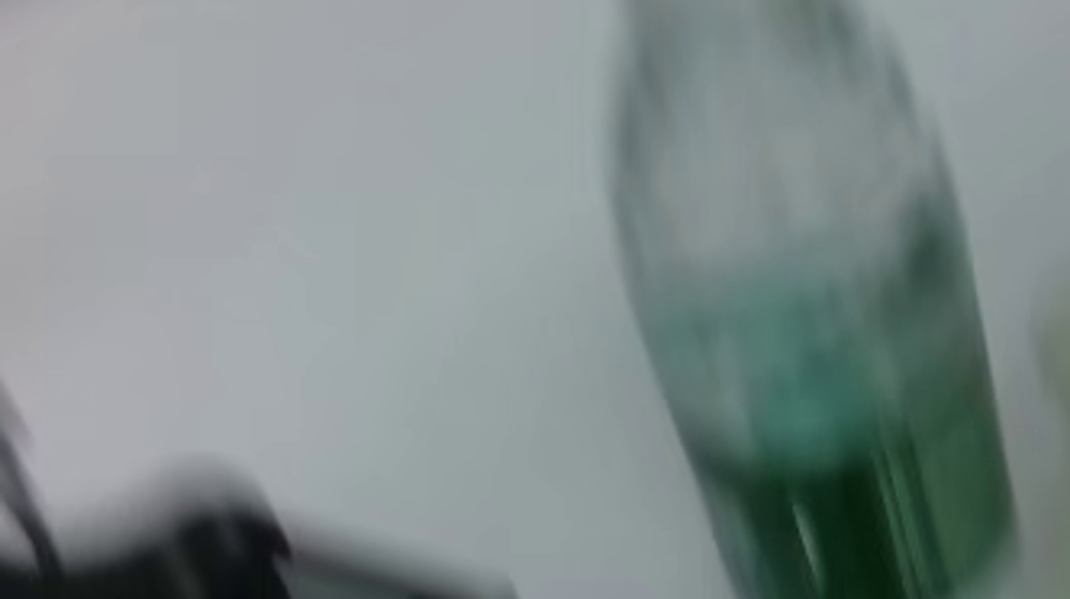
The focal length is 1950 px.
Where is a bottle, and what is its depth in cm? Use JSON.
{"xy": [791, 236], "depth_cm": 31.7}
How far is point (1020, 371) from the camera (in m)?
0.475
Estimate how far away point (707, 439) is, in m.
0.344
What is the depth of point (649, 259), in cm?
32.8
